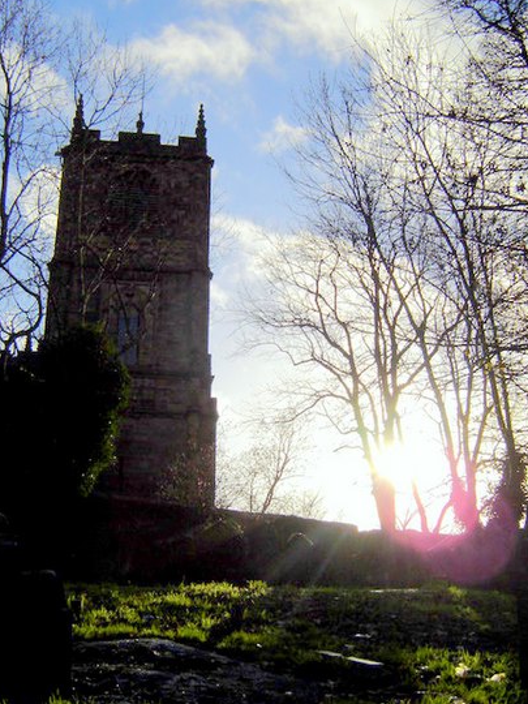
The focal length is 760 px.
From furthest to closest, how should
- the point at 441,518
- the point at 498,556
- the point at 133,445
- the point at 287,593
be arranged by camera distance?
the point at 133,445
the point at 441,518
the point at 498,556
the point at 287,593

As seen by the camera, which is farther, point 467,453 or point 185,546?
point 467,453

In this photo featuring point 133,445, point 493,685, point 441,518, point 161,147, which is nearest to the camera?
point 493,685

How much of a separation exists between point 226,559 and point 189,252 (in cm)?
1940

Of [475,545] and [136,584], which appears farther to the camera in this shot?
[475,545]

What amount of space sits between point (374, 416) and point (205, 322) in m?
11.1

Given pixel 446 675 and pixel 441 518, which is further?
pixel 441 518

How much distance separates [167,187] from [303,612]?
2694 cm

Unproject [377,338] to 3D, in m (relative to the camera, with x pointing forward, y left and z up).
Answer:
(20.94, -3.13, 0.38)

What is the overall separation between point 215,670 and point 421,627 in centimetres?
371

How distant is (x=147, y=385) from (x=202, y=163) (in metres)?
11.2

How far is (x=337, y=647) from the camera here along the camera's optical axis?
7797mm

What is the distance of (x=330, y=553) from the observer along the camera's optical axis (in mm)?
17199

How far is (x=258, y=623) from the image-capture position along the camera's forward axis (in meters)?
9.03

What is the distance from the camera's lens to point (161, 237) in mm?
32722

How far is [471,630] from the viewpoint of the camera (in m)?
9.27

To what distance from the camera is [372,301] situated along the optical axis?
20.8 m

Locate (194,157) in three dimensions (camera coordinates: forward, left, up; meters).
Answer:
(34.70, 3.18, 8.97)

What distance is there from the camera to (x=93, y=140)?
77.6ft

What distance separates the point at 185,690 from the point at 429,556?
14658mm

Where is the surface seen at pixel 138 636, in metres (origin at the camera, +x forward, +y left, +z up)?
(7.79, 1.29, -2.93)

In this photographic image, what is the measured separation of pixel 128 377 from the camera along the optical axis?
17799 millimetres

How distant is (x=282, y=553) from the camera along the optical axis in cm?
1648
